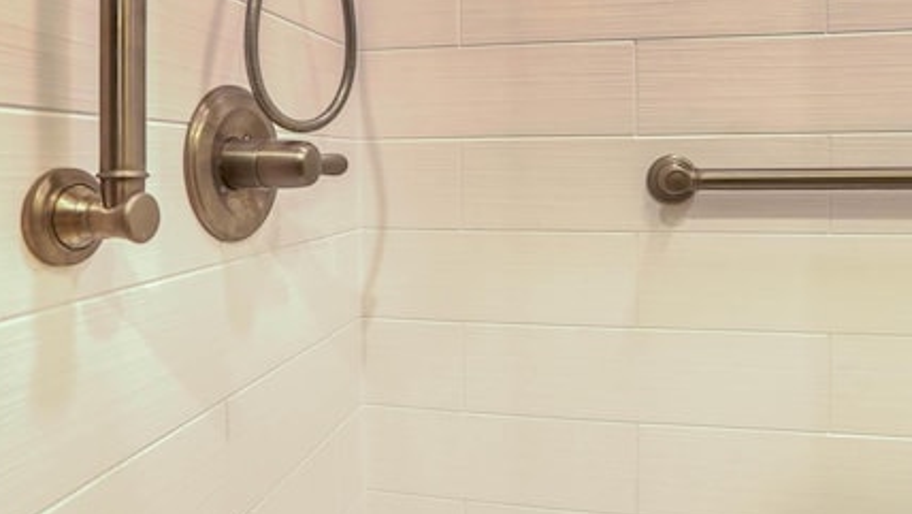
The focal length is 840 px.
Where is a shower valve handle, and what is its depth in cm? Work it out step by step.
Pixel: (278, 165)
Opposite edges: (222, 165), (348, 163)
Size in pixels = sqrt((348 - 222)**2 + (165 - 163)**2) = 126 px
True size ~ 11.0 cm
Distance from the camera = focal length * true size / size in pixels = 840 * 11.0 / 126 = 73.3 cm
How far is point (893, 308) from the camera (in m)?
0.936
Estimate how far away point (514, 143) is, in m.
1.009
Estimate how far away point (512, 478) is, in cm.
102.4
